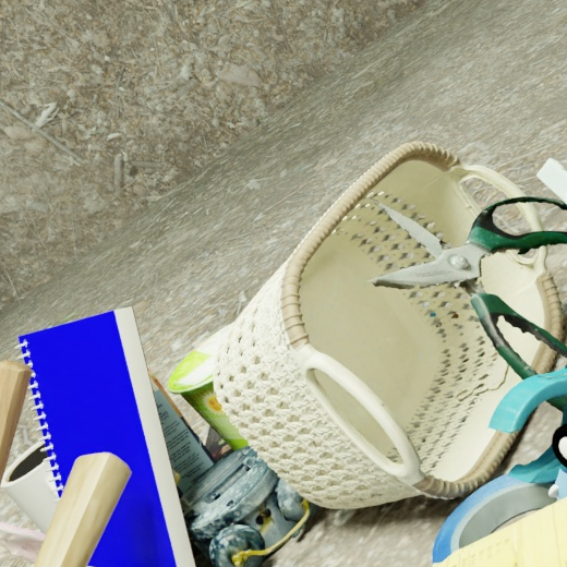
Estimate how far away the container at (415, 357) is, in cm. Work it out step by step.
Opposite edges: (521, 191), (281, 477)
True span ≈ 24.6 cm
Span in pixels = √((521 − 281)² + (477 − 191)²) = 373 px
Focal length ≈ 1000 px
Distance from the camera = focal length × true span / span in pixels = 1000 × 24.6 / 373 = 66.0 cm
